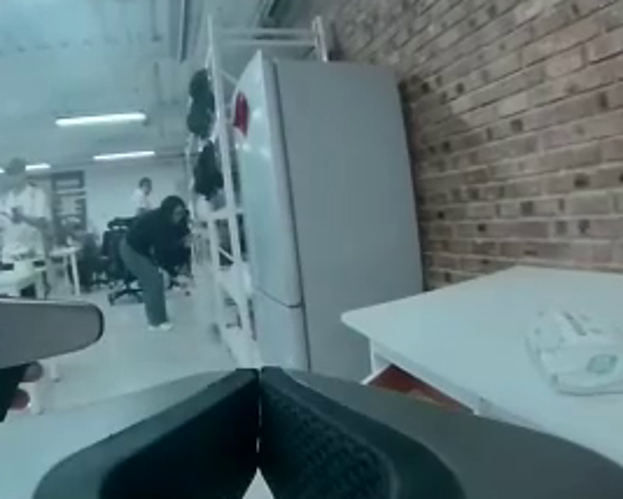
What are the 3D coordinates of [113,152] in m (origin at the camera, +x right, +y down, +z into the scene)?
(-2.455, -1.153, 3.824)

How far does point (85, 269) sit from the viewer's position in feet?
13.293

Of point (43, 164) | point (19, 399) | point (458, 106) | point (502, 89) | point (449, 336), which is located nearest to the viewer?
point (19, 399)

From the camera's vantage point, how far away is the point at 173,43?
2.488 m

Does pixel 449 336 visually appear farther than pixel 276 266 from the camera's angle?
No

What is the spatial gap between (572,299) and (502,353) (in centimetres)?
27.8

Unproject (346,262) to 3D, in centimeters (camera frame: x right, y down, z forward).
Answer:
(11.6, 4.3, 117.2)

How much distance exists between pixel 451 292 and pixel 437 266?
493 millimetres

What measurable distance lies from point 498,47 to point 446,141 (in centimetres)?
35.5

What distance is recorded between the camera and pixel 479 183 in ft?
3.480

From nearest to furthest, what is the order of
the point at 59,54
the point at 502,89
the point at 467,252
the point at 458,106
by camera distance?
the point at 502,89
the point at 458,106
the point at 467,252
the point at 59,54

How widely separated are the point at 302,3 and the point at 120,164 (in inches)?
123.61

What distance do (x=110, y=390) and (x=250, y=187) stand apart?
5.377 feet

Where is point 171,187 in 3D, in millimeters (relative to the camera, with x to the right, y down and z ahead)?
(-1673, -715, 3947)

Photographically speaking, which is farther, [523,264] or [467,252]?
[467,252]

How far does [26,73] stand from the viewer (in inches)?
105.14

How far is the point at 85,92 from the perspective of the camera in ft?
10.993

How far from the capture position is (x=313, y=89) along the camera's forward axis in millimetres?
1085

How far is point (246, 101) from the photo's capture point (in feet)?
3.881

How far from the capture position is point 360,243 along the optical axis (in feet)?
3.890

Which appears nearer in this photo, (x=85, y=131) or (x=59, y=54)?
(x=59, y=54)

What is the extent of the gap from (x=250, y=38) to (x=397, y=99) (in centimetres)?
85.0

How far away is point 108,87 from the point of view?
3382 millimetres
